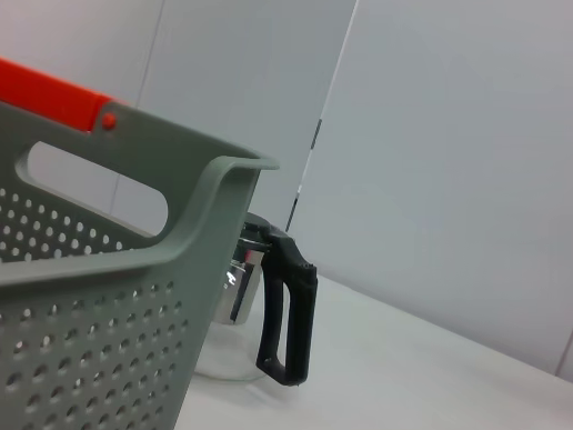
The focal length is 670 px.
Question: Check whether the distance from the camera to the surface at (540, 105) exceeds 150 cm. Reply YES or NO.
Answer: NO

